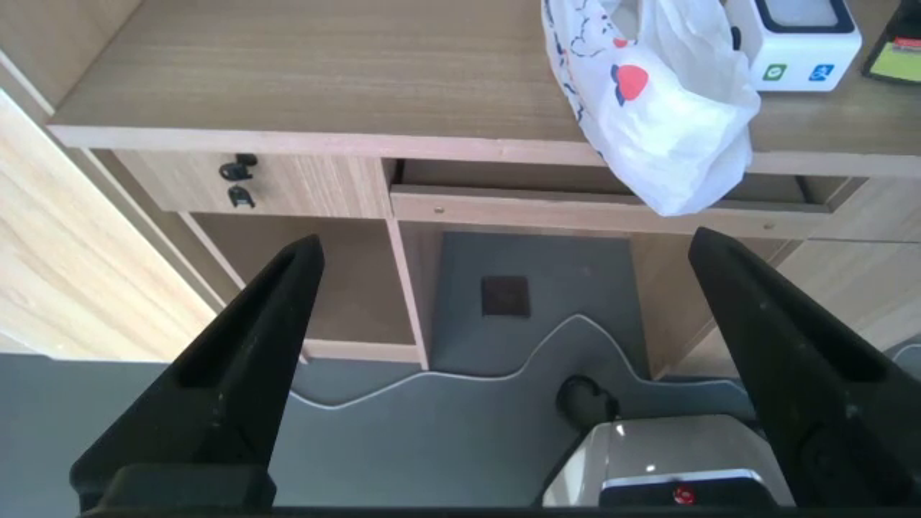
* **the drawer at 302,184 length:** 11 in
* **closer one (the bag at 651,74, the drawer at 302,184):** The bag
